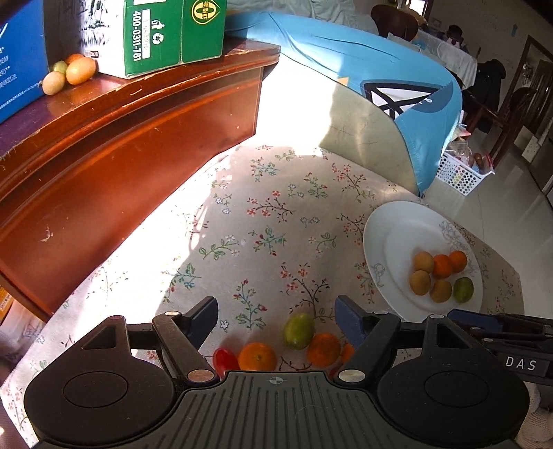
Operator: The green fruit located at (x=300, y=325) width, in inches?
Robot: 1.1in.
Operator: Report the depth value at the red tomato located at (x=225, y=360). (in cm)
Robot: 19.5cm.
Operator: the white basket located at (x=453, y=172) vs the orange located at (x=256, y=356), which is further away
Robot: The white basket.
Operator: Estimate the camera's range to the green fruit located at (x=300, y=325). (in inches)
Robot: 8.5in.
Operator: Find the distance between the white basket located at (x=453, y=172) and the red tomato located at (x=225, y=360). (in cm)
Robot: 130.7cm.
